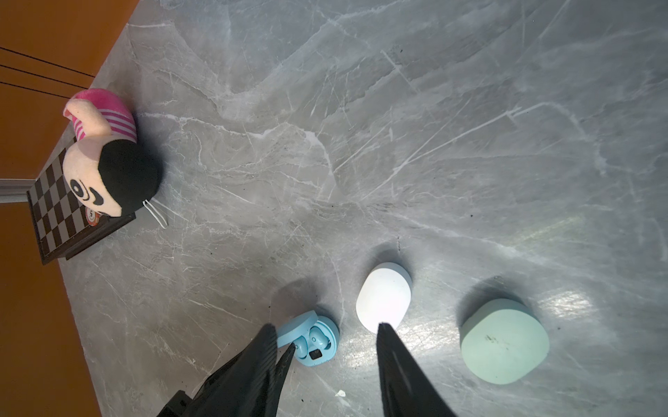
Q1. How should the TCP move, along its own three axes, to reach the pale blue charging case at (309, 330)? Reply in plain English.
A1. In the gripper's frame, the offset from the fingertips to the pale blue charging case at (309, 330) is 15 mm left, 126 mm down and 93 mm forward.

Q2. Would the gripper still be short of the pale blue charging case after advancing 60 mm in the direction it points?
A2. Yep.

